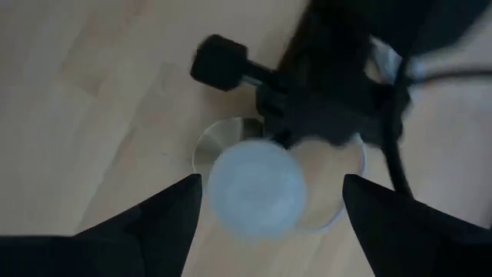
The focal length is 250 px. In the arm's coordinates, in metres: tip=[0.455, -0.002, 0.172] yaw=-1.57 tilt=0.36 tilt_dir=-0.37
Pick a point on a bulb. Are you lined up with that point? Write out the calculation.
Bulb: at (257, 193)
Where the gripper would land: (236, 152)
Error right in the picture ≈ -0.001 m
Error up in the picture ≈ -0.013 m
Picture right, in the arm's axes = (cos(yaw), sin(yaw)) = (cos(-1.57), sin(-1.57)) = (0.001, -1.000)
Picture up, in the arm's axes = (-sin(yaw), cos(yaw)) = (1.000, 0.001)
Move = error right × picture right + error up × picture up = -0.001 × (0.001, -1.000) + (-0.013) × (1.000, 0.001) = (-0.013, 0.001) m
Target = tip + move = (0.455, -0.002) + (-0.013, 0.001) = (0.442, -0.001) m
Distance to move = √((-0.013)² + 0.001²) = 0.013 m
Lined up (within 0.02 m)? 0.013 < 0.02, so yes
